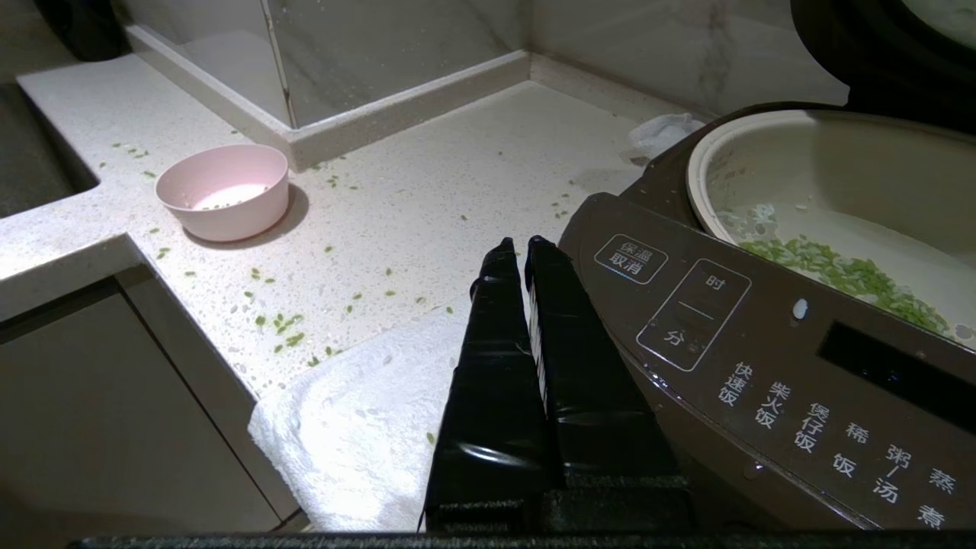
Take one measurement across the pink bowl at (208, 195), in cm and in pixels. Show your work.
Physical span ≈ 11.8 cm
Edge pixels: (162, 202), (288, 184)
Apparent span = √((288 − 162)² + (202 − 184)²) = 127 px
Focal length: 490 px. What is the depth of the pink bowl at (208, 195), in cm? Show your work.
Distance from the camera = focal length × physical span / apparent span = 490 × 11.8 / 127 = 45.5 cm
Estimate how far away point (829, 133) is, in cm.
31.1
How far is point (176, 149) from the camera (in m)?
0.546
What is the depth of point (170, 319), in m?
0.541
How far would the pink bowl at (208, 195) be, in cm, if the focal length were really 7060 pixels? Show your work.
Distance from the camera = focal length × physical span / apparent span = 7060 × 11.8 / 127 = 656.0 cm
